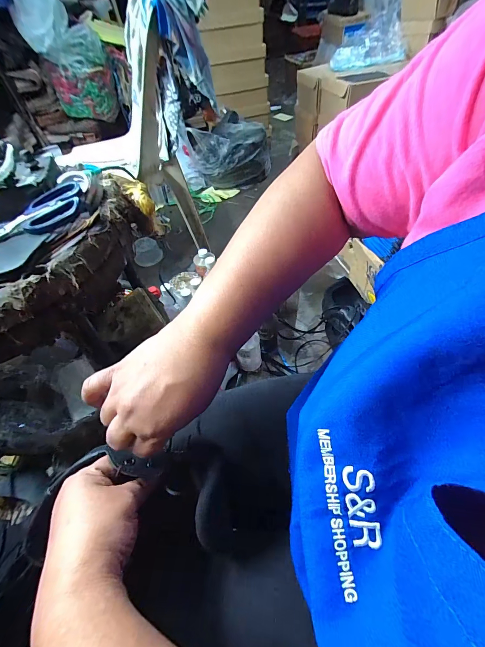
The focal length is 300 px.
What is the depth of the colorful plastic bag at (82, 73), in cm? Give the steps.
Edges: (72, 25), (108, 122)
Real size ≈ 45.2 cm
Size in the image = √((108 − 72)² + (122 − 25)²) = 103 px
Distance from the camera = focal length × real size ÷ size in the image = 300 × 45.2 ÷ 103 = 131.7 cm
